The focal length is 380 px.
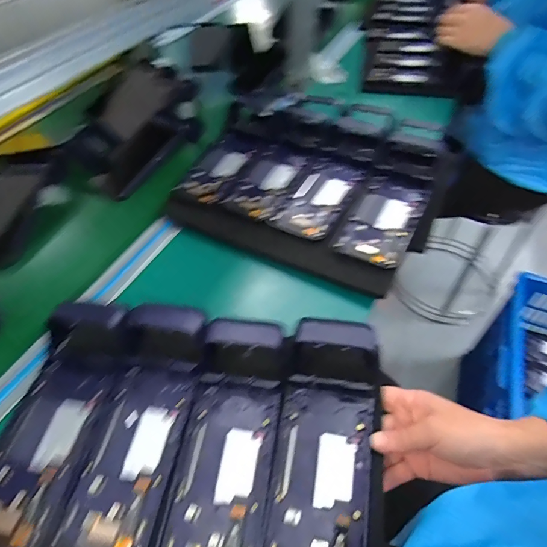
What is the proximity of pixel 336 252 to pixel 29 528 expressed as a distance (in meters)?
0.402

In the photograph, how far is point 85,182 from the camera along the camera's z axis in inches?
26.48

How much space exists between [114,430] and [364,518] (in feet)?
0.771

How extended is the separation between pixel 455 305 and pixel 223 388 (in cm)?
137.0

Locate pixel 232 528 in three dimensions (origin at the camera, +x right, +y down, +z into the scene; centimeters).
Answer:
(-3.3, 20.4, 30.9)

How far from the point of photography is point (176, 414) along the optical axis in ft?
1.218

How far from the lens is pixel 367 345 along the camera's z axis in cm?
35.6

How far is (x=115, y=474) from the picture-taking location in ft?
1.117

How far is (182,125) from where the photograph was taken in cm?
64.7

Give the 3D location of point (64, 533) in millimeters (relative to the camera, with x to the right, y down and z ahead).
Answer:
(-169, 210, 311)

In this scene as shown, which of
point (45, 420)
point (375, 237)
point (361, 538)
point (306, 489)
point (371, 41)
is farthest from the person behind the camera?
point (371, 41)

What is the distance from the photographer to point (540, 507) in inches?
9.74

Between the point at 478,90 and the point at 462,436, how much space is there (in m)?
0.734

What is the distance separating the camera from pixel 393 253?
480mm

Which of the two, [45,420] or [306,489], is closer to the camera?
[306,489]

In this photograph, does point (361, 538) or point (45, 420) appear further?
point (45, 420)

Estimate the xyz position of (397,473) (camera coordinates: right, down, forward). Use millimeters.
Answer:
(113, 183, 351)

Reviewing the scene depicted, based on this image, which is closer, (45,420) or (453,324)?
(45,420)

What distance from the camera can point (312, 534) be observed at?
308mm

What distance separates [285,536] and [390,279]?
28.6 centimetres

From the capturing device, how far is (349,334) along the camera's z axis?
0.361 meters

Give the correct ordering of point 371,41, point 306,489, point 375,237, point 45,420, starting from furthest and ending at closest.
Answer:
point 371,41, point 375,237, point 45,420, point 306,489

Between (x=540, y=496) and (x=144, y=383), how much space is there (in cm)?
33.6
